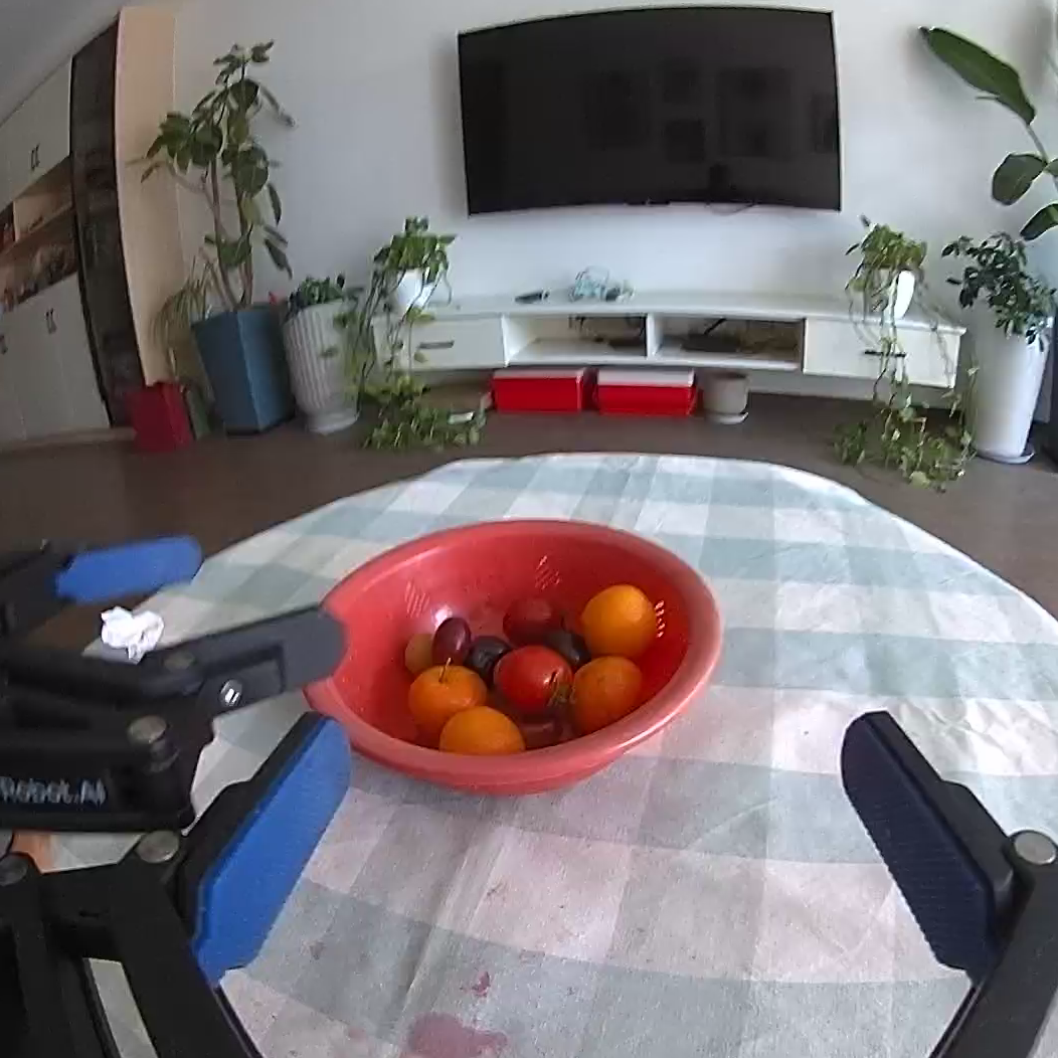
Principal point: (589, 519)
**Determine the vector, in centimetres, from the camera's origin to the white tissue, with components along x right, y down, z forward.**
(-31.4, 6.2, 33.4)

